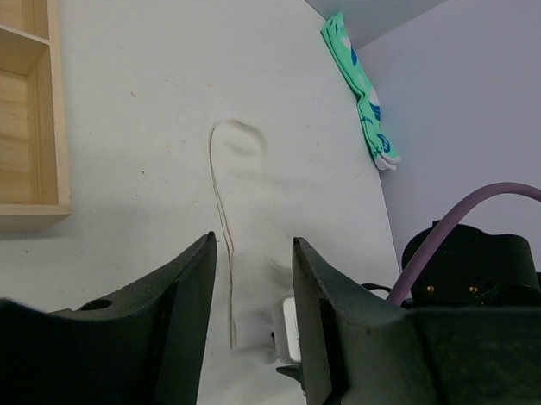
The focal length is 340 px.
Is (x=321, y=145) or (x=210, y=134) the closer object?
(x=210, y=134)

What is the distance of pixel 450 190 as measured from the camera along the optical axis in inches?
28.59

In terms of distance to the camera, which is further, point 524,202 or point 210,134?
point 524,202

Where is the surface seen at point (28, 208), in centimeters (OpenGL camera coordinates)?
(-13.4, -0.4, -18.4)

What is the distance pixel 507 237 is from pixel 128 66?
13.08 inches

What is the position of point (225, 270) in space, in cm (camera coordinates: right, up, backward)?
(-4.7, -7.1, -35.1)

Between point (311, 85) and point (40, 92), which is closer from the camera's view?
point (40, 92)

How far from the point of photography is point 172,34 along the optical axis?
37.0cm

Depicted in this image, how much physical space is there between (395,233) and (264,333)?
522 millimetres

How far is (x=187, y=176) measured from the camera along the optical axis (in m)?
0.341

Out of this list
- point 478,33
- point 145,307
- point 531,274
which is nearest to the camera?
point 145,307

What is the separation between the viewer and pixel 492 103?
68.4cm

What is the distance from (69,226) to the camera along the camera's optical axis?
243mm

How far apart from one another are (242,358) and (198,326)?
0.260 m

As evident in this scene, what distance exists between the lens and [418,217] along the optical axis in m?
0.764

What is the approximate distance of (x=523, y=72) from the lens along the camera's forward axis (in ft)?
2.148

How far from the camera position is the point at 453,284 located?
192 mm

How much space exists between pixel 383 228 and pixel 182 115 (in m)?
0.523

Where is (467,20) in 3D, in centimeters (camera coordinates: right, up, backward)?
(42.1, 39.1, -71.9)

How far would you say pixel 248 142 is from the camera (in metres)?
0.431

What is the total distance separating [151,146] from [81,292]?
142mm

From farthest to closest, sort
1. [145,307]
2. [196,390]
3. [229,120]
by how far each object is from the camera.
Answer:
1. [229,120]
2. [196,390]
3. [145,307]

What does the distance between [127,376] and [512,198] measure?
2.545 ft
